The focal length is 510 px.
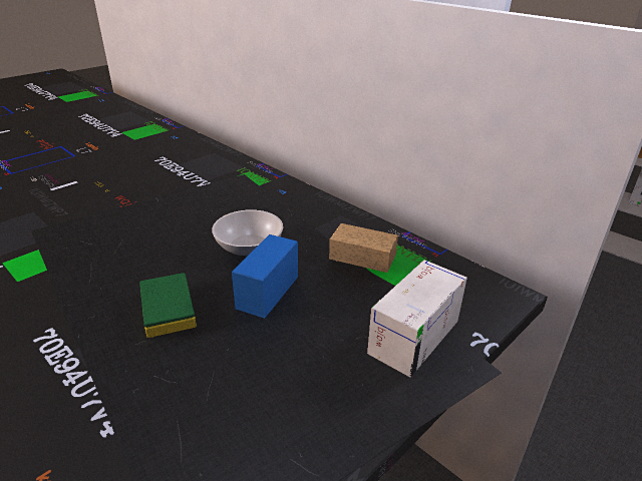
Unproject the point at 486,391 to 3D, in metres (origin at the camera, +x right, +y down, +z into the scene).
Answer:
(0.371, 0.339, 1.135)

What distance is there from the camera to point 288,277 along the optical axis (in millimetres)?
732

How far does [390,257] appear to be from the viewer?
0.779 meters

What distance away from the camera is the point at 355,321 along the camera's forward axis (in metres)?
0.688

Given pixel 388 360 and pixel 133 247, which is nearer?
pixel 388 360

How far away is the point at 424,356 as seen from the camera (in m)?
0.621

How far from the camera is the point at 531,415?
3.503 ft

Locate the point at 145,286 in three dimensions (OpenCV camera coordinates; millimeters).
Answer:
(-245, 64, 706)

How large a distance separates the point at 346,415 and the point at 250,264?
0.238 m

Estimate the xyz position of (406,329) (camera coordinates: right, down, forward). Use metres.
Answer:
(0.097, 0.101, 0.573)

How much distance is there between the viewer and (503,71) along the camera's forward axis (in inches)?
32.75

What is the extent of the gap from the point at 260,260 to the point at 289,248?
0.160 ft

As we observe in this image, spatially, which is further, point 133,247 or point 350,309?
point 133,247

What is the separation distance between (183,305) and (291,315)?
146 mm

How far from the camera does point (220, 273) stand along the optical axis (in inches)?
30.52

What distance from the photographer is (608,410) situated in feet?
4.957

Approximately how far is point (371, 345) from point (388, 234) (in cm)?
22.9

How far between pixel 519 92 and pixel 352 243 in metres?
0.372

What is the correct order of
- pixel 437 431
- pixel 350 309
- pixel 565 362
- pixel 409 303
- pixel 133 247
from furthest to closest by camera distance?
pixel 565 362
pixel 437 431
pixel 133 247
pixel 350 309
pixel 409 303

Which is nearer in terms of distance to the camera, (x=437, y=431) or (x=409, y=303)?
(x=409, y=303)

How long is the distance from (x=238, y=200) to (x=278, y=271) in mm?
317

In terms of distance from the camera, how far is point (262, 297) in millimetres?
669

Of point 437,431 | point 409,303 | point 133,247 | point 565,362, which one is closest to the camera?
point 409,303
